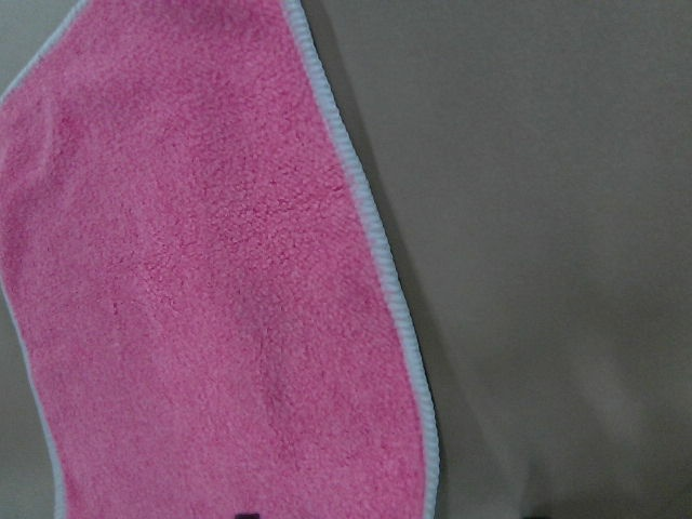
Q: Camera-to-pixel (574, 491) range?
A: Around 0.137 m
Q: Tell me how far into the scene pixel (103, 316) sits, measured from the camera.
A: Around 0.237 m
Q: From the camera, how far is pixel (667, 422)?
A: Around 0.123 m
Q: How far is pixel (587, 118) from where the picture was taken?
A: Around 0.123 m
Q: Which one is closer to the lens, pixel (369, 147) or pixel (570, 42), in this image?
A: Pixel (570, 42)
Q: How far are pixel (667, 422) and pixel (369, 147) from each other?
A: Around 0.109 m
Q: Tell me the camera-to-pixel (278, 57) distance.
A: Around 0.166 m
